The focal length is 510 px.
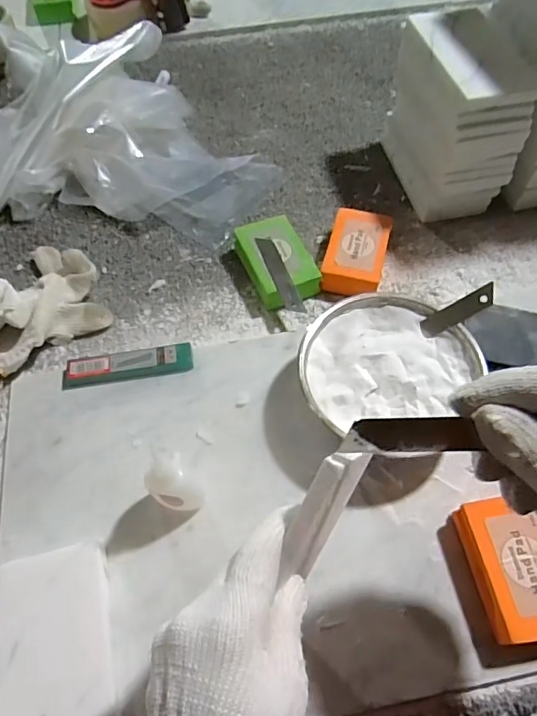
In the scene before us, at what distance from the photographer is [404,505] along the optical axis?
0.401m

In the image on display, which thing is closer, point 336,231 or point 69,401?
point 69,401

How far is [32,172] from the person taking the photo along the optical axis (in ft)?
1.844

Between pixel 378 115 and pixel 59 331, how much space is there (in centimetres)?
50.0

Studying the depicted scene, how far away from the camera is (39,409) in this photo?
1.478ft

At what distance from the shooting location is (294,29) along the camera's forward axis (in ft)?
2.591

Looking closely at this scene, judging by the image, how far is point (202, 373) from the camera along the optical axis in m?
0.465

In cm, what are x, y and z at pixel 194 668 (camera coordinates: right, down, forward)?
(-3.4, 14.1, 23.0)

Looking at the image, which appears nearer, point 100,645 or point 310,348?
point 100,645

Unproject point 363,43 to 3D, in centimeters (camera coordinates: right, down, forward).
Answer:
(14.4, -47.9, 77.1)

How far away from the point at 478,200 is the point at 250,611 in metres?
0.501

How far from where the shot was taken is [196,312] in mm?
512

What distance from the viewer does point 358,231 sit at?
1.724ft

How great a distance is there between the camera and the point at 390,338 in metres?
0.434

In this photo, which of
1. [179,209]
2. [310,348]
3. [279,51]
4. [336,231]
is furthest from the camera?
[279,51]

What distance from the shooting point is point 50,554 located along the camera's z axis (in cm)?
37.1

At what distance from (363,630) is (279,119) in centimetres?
60.4

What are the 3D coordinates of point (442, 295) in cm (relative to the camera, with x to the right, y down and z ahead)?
(17.8, -6.4, 51.8)

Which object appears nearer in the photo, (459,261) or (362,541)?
(362,541)

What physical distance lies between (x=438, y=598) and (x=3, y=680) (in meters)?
0.298

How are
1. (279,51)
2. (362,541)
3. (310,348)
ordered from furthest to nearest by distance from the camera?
(279,51)
(310,348)
(362,541)

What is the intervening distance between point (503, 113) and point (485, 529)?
373 millimetres

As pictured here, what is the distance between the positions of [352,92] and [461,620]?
65.9cm
